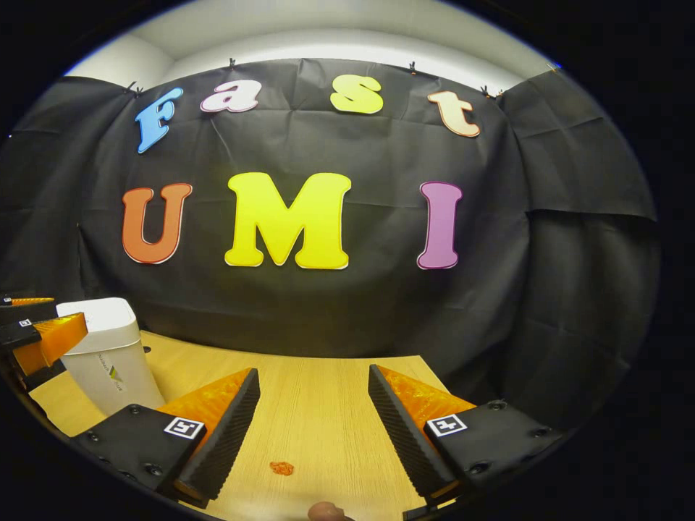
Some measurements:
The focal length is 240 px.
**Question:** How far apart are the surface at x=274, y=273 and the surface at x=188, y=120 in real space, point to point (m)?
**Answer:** 0.773

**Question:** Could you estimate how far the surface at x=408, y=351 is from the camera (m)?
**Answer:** 0.708

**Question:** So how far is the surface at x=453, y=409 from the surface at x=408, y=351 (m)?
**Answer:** 0.696

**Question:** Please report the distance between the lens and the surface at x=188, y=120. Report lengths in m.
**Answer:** 0.583

